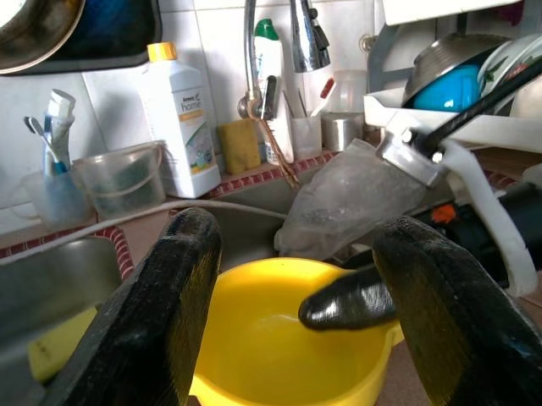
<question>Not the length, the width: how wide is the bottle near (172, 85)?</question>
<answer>Approx. 8.6 centimetres.</answer>
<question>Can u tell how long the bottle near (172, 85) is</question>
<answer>Approx. 22.3 centimetres.</answer>
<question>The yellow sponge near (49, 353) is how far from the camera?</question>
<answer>Approx. 44.5 centimetres.</answer>
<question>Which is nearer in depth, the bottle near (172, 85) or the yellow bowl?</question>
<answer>The yellow bowl.</answer>
